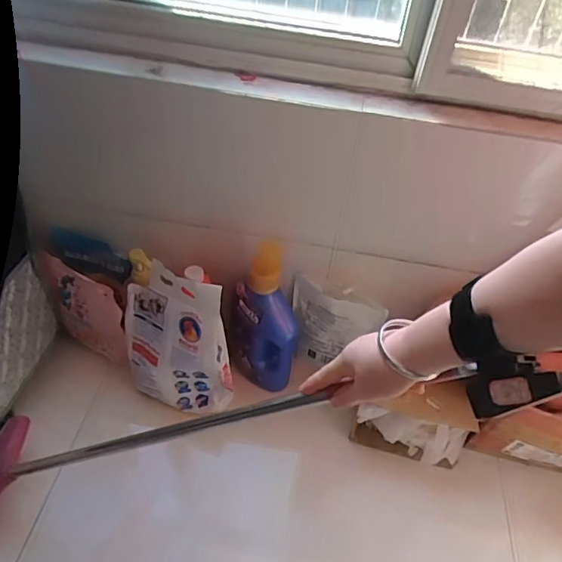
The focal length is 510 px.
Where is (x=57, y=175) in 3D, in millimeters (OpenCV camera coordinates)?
(-391, -184, 883)

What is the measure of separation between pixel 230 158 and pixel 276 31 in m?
0.21

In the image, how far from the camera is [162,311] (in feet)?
2.94

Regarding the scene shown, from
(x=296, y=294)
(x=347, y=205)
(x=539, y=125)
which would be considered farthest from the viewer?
(x=296, y=294)

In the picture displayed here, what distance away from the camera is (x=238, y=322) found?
98.5 centimetres

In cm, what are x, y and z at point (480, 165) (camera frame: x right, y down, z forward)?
(31.1, -18.1, 79.1)

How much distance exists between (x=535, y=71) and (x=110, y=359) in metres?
0.93

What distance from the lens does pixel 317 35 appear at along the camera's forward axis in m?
0.76

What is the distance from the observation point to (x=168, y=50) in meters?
0.80

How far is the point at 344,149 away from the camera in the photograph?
818mm

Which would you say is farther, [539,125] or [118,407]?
[118,407]

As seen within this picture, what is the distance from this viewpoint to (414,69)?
2.466 ft

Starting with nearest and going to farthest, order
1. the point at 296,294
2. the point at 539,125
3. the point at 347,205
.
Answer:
1. the point at 539,125
2. the point at 347,205
3. the point at 296,294

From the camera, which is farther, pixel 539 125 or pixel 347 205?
pixel 347 205

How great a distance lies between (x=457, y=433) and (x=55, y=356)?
819mm

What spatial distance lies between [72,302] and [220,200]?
0.35 metres

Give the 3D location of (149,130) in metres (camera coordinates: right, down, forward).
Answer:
(-0.219, -0.252, 0.845)

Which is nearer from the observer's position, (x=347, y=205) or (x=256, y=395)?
(x=347, y=205)

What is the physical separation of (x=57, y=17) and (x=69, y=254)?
1.377 ft

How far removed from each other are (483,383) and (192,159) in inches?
25.35

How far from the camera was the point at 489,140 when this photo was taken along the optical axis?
2.468 feet

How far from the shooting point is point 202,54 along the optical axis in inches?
31.31

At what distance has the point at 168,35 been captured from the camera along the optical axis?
789 millimetres
